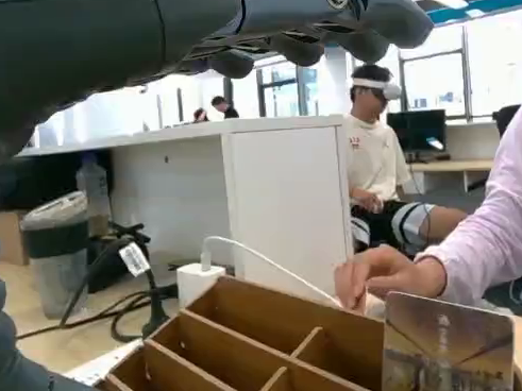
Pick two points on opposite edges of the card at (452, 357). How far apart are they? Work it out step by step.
True size ≈ 5.3 cm
Opposite edges: (383, 353), (513, 361)
Size in the image = √((513 - 383)² + (361 - 353)²) = 130 px
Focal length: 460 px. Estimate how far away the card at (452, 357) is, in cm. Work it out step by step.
Depth = focal length × true size / size in the image = 460 × 5.3 / 130 = 18.8 cm
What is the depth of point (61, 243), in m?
0.629
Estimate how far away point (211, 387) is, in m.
0.212
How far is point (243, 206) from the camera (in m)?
0.518
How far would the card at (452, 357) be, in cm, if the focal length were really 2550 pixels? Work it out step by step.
Depth = focal length × true size / size in the image = 2550 × 5.3 / 130 = 104.0 cm
